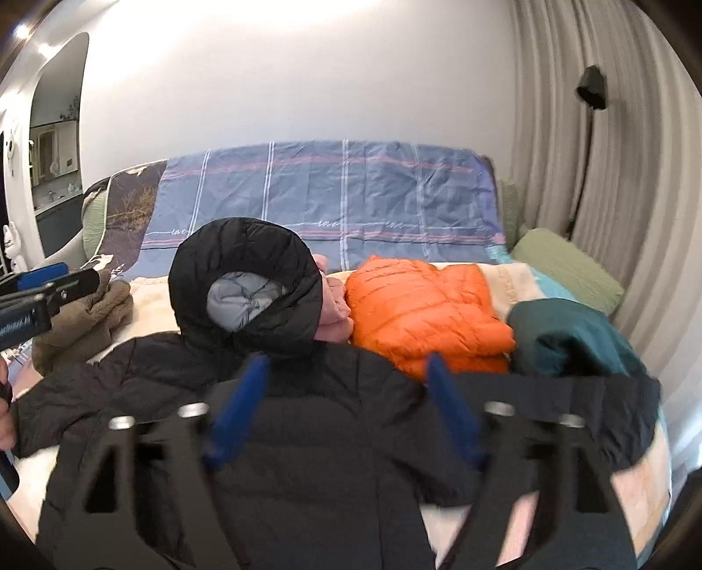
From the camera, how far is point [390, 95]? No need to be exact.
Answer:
It's roughly 40 inches from the lens.
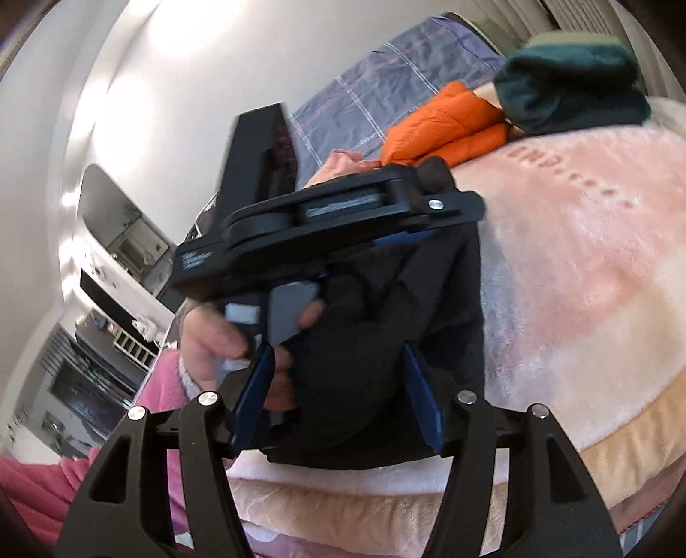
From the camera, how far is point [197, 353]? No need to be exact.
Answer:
It's roughly 5 inches from the lens.
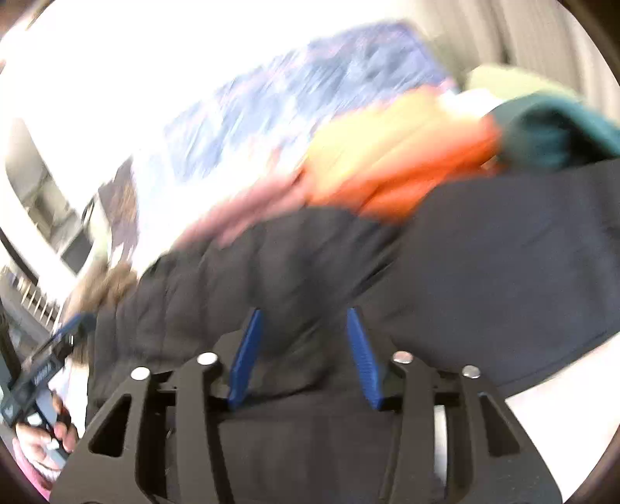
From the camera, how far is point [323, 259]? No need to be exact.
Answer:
It's roughly 9 inches from the lens.
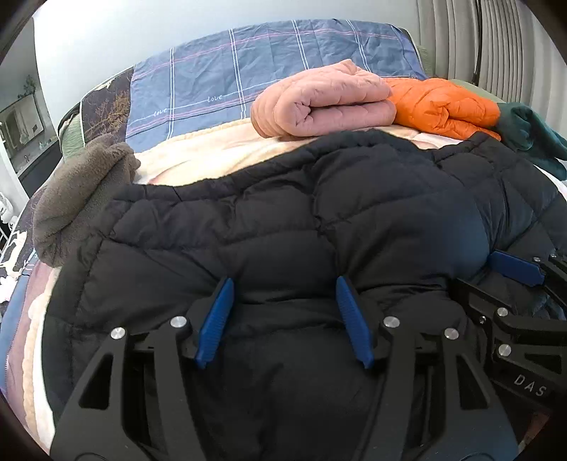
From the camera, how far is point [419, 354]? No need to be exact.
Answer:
It's roughly 2 inches from the lens.
